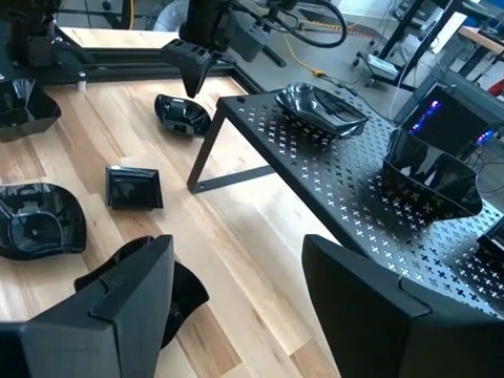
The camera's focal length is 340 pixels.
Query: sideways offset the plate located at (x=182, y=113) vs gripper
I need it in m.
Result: Left 0.055 m.
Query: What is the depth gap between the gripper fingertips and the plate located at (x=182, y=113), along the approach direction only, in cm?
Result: 42.2 cm.
